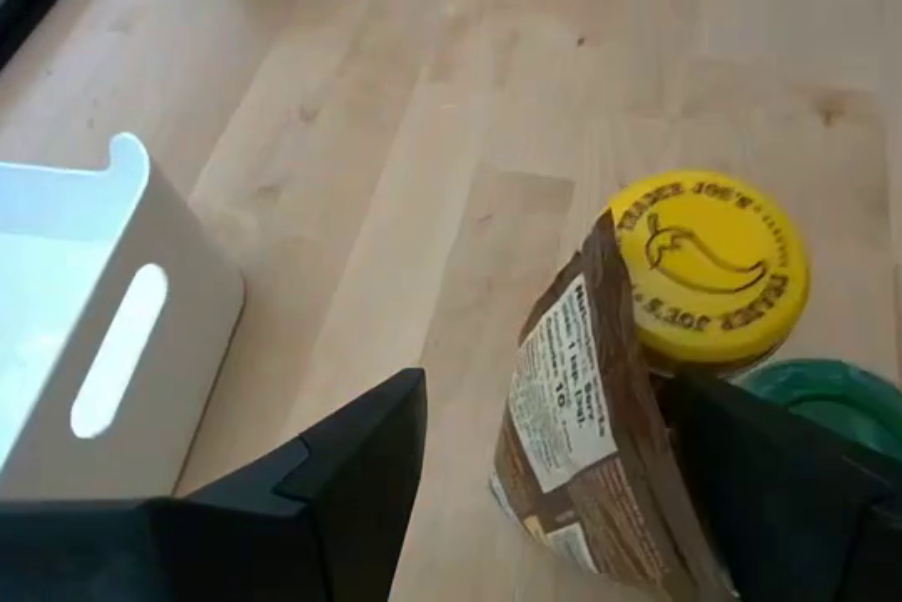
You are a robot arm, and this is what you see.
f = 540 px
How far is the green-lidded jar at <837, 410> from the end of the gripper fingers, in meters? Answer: ~0.056 m
